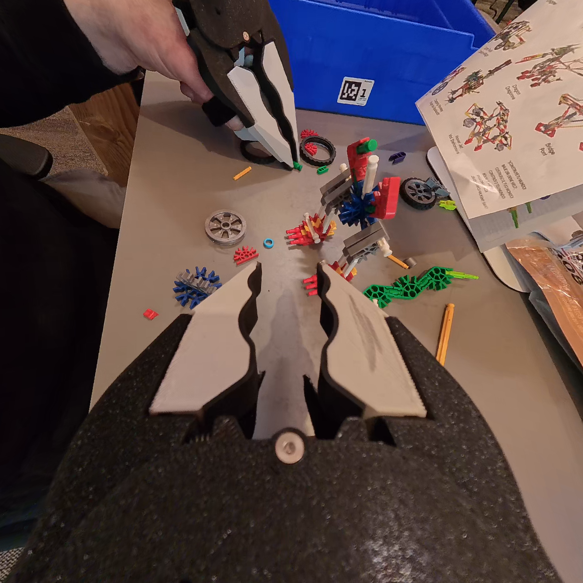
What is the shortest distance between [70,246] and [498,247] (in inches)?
18.33

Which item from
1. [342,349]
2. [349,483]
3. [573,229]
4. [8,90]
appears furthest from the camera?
[573,229]

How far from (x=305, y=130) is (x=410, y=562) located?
370 mm

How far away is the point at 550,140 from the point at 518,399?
20.0 centimetres

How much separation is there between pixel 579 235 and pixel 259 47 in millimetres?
390

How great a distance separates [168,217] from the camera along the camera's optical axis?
0.766 feet

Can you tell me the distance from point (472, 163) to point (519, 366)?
0.185 m

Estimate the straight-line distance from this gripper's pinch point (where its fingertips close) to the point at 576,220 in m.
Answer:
0.426

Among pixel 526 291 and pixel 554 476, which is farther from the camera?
pixel 526 291

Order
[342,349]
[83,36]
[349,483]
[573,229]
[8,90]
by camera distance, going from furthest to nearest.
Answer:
[573,229] → [8,90] → [83,36] → [342,349] → [349,483]

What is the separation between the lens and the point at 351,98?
0.325 metres

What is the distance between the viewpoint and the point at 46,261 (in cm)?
22.3

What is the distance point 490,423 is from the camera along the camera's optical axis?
199 millimetres

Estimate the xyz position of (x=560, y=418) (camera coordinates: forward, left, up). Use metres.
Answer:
(0.209, -0.230, -0.108)

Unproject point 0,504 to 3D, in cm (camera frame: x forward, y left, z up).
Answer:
(21.9, 26.1, -19.1)

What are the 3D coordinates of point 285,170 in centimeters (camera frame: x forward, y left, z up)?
(28.4, 0.7, 14.1)

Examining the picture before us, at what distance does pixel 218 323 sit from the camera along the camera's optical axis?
0.295 ft

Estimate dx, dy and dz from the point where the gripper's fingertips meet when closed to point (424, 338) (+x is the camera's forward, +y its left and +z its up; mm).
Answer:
(69, -120, -57)

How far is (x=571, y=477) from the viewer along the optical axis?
7.49 inches

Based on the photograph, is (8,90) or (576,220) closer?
(8,90)

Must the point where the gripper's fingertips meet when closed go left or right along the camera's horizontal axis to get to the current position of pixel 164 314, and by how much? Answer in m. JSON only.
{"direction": "left", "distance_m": 0.103}

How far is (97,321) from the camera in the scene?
0.845 feet

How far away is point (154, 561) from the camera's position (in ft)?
0.124

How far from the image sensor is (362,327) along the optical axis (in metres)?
0.089

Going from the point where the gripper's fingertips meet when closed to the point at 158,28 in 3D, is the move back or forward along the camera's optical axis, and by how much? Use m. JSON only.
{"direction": "forward", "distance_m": 0.042}

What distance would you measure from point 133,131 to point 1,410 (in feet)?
2.532
